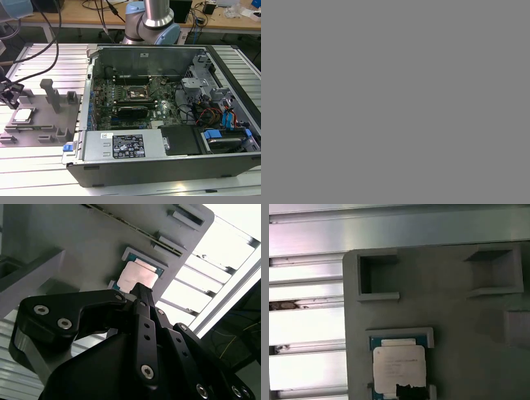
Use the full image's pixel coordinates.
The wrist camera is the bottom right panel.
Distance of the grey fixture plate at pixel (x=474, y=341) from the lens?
23.0 centimetres.
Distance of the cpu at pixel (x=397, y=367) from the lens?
21.2 centimetres.
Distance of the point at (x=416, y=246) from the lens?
23.7 centimetres.
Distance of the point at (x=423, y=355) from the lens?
21.4 centimetres.
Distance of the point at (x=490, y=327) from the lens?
23.1 centimetres.
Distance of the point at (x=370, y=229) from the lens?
23.5 centimetres.
